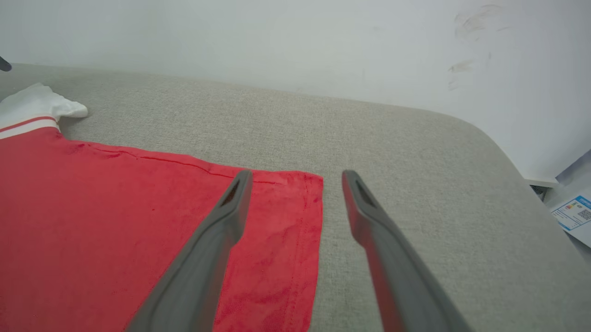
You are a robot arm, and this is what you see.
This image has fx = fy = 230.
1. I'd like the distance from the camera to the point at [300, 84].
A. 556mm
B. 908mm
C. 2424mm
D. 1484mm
A
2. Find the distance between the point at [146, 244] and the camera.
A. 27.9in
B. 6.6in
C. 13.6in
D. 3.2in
B
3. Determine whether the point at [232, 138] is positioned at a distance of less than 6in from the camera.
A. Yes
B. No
B
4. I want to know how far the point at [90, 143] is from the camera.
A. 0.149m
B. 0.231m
B
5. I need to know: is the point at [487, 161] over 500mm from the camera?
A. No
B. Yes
A
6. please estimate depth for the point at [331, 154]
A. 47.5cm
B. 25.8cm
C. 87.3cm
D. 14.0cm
B
